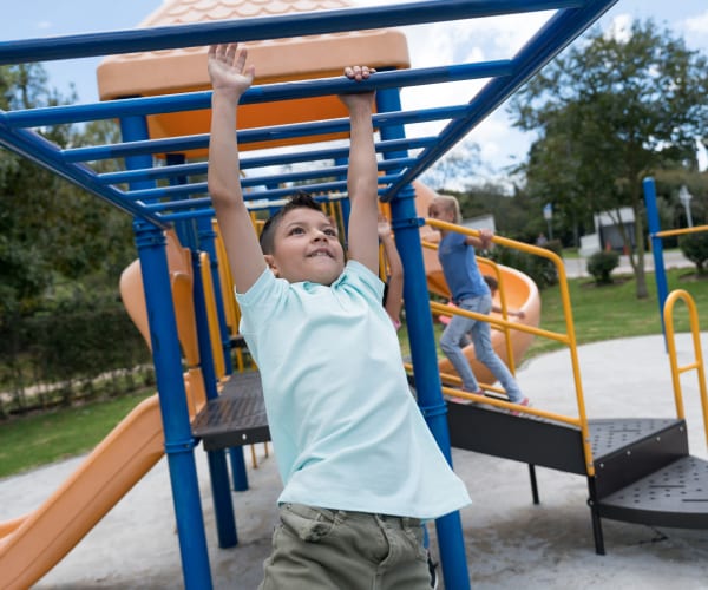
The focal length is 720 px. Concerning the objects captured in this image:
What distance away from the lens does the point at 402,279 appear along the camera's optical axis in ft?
9.64

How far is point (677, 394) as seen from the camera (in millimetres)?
3822

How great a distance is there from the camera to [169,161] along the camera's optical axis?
14.1 feet

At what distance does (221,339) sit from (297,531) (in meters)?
4.15

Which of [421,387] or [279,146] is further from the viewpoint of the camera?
[279,146]

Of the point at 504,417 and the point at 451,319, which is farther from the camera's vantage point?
the point at 451,319

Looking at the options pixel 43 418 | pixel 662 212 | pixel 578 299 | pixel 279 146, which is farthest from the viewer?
pixel 662 212

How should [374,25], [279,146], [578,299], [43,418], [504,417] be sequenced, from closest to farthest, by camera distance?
[374,25], [504,417], [279,146], [43,418], [578,299]

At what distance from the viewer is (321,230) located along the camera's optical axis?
1667 mm

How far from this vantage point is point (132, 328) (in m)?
12.2

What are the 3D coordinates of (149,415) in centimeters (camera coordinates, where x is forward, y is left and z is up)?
(343, 97, -57)

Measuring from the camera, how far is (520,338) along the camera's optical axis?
628 centimetres

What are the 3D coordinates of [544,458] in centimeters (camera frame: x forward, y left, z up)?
(346, -91, -78)

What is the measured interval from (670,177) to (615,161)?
1772 centimetres

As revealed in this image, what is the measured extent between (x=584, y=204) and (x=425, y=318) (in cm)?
1617

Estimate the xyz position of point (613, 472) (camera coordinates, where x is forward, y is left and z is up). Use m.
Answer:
(3.44, -1.23, -0.85)

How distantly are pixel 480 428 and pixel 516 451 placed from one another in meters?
0.20

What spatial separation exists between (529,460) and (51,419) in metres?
8.84

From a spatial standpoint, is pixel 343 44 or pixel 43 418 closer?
pixel 343 44

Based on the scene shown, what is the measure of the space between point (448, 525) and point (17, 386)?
33.3 ft

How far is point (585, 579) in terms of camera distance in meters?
3.12

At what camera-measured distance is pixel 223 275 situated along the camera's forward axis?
589 centimetres

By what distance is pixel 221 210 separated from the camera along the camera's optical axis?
146cm
